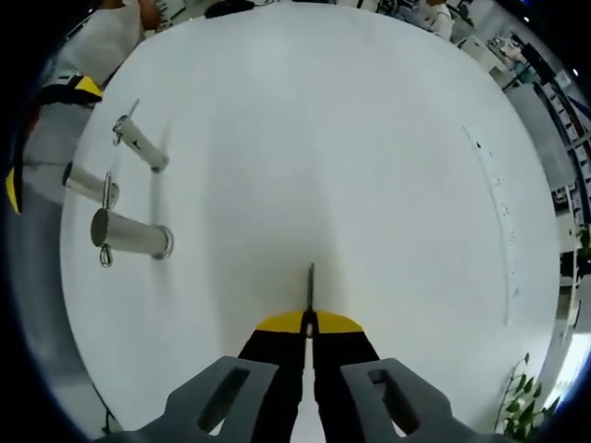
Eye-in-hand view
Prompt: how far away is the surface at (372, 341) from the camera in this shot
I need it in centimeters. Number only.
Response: 11.7

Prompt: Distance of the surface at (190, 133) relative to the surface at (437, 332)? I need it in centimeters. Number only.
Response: 27.8

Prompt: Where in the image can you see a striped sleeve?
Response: not in frame

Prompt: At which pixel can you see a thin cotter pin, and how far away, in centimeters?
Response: (311, 283), 12.4cm

